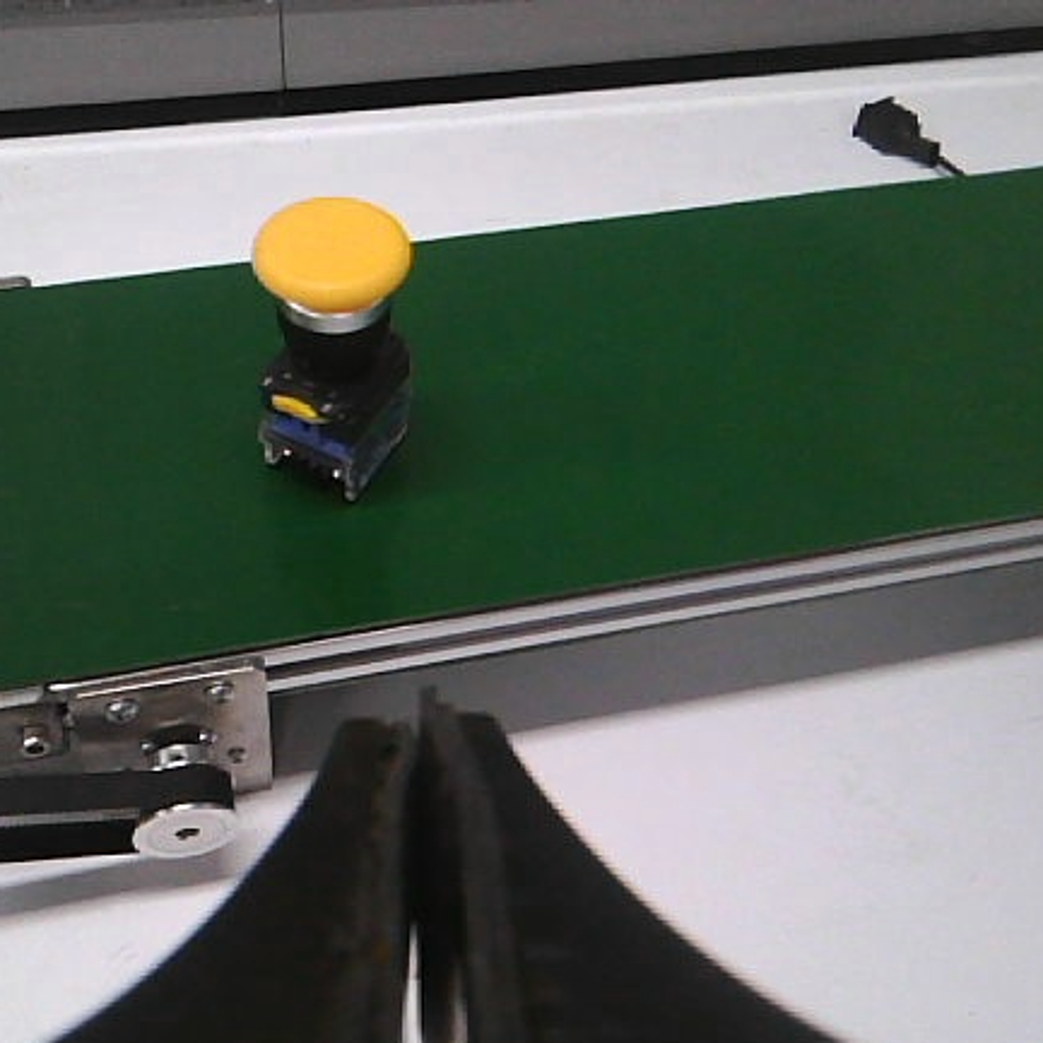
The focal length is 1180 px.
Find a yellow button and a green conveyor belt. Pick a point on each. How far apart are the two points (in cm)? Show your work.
Yellow button: pixel (331, 254), depth ≈ 27.0 cm
Green conveyor belt: pixel (15, 492), depth ≈ 33.0 cm
Offset across the image ≈ 10.6 cm
Depth offset = 33.0 - 27.0 = 6.0 cm
Distance = √(offset across the image² + depth offset²) = √(10.6² + 6.0²) = 12.2 cm
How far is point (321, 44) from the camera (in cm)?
55.2
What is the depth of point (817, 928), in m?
0.334
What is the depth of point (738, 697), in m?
0.378
